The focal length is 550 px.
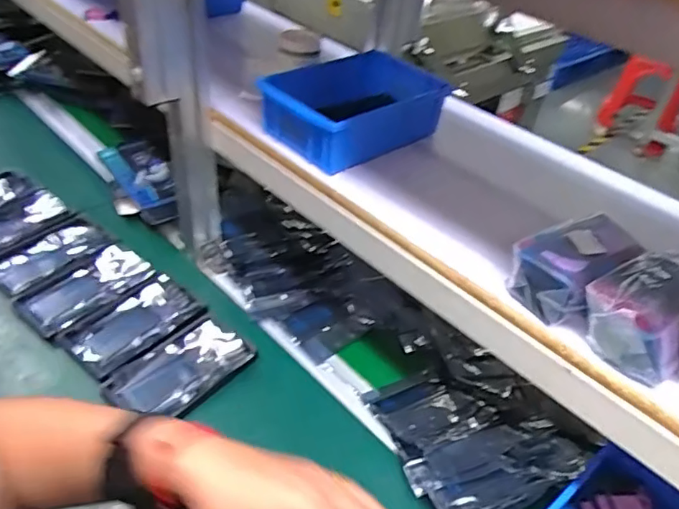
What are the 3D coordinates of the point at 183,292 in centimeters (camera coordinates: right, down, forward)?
(-20.5, 5.0, 72.1)

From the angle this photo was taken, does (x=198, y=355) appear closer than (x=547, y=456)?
No

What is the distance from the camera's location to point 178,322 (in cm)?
67.8

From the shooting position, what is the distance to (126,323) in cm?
68.2

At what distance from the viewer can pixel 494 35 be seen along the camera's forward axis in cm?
154.0

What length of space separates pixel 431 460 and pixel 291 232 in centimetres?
38.0

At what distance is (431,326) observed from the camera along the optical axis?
0.72 m

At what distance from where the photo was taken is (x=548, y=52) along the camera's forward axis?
68.81 inches

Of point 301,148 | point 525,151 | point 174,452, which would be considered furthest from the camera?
point 525,151

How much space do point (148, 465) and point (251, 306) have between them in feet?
1.24

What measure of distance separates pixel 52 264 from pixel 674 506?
79.1cm

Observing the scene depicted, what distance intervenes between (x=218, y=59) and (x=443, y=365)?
1.739 feet

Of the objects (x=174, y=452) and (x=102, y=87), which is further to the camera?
(x=102, y=87)

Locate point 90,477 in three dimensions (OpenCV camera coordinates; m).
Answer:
(-0.171, 0.154, 0.379)

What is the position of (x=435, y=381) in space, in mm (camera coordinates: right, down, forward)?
(117, 155, 672)

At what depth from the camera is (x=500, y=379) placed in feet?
2.19

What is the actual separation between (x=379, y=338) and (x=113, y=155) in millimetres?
513

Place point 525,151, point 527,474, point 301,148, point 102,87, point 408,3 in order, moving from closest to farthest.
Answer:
point 527,474 < point 301,148 < point 525,151 < point 408,3 < point 102,87

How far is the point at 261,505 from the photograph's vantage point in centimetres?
33.3

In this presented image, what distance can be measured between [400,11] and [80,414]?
0.75 metres

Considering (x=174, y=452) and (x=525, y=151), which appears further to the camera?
(x=525, y=151)

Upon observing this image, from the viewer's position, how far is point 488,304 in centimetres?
46.6

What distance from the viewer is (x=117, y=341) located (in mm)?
660
